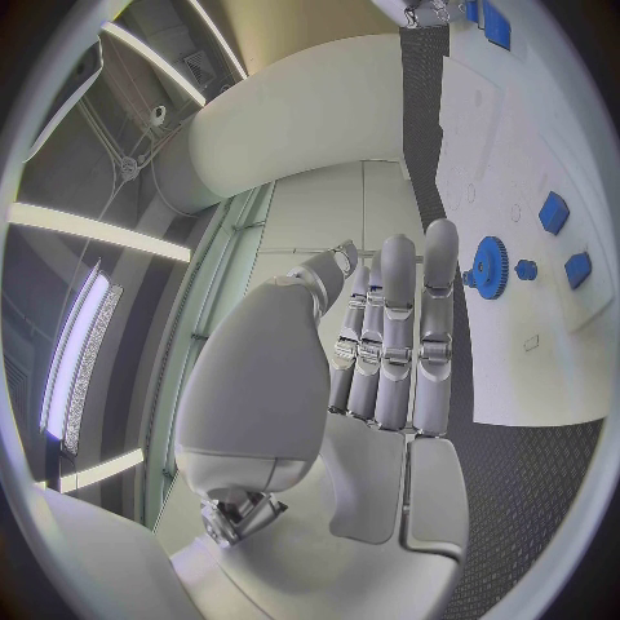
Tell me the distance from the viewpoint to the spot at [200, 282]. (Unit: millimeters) The depth is 1601 millimeters.
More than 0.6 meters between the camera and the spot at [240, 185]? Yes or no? Yes.
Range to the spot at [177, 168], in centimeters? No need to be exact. 112 centimeters or so.
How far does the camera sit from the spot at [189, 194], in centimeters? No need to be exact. 136 centimeters.
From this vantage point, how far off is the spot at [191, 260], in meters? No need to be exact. The depth is 1.43 meters.
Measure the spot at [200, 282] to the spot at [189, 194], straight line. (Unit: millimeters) Roughly 739 millimeters.
